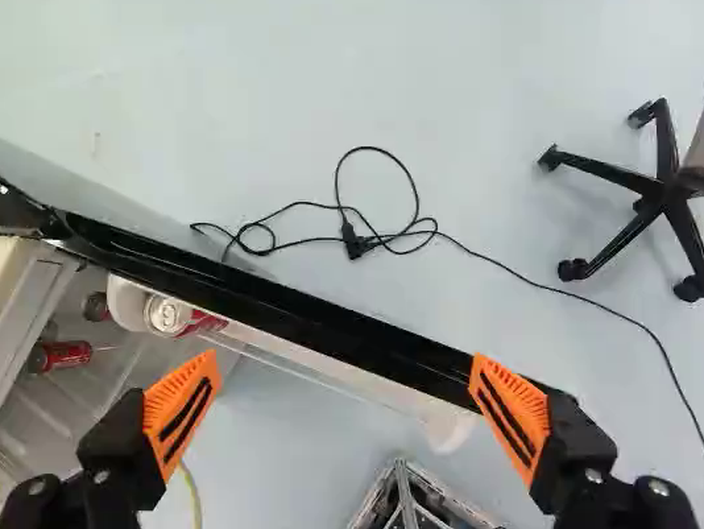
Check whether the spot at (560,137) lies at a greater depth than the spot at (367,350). Yep.
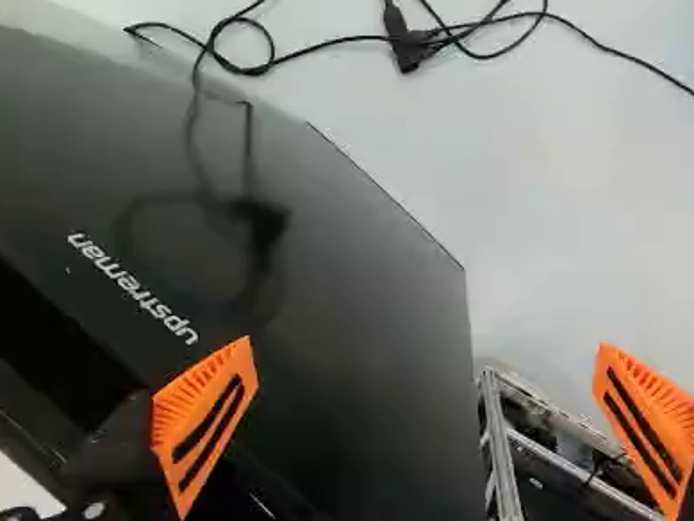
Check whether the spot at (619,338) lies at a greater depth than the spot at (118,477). Yep.
